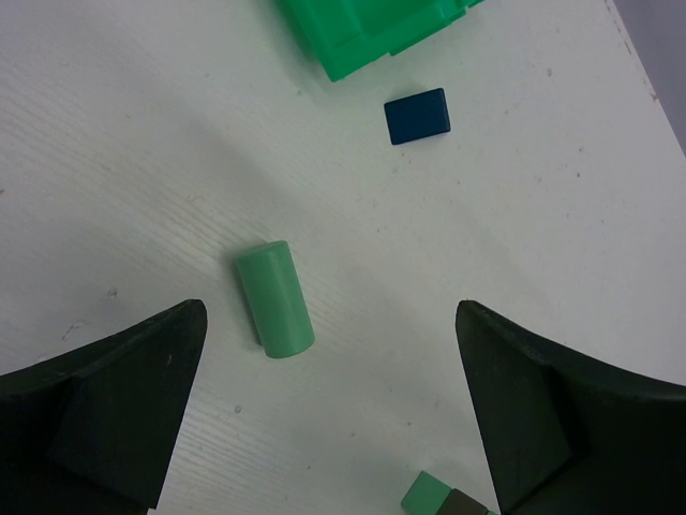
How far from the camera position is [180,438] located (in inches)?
8.44

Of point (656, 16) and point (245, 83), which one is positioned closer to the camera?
point (245, 83)

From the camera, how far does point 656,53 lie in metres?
0.510

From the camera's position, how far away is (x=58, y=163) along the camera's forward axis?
184mm

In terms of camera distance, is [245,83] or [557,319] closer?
[245,83]

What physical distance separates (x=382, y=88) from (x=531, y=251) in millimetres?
209

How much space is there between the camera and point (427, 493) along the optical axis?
297 millimetres

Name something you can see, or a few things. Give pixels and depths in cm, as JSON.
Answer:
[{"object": "green cylinder", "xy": [276, 299], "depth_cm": 21.5}]

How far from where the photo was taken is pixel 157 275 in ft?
0.681

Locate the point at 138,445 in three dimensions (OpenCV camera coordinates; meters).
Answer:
(-0.053, 0.047, 0.105)

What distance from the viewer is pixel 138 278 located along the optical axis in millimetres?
203

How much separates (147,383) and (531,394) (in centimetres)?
9.4

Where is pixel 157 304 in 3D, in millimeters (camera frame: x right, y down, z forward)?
(-96, 22, 208)

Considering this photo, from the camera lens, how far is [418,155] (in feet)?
1.001

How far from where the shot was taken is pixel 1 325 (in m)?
0.174

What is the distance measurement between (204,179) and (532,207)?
29.6 centimetres

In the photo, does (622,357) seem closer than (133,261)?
No

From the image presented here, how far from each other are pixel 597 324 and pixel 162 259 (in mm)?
451
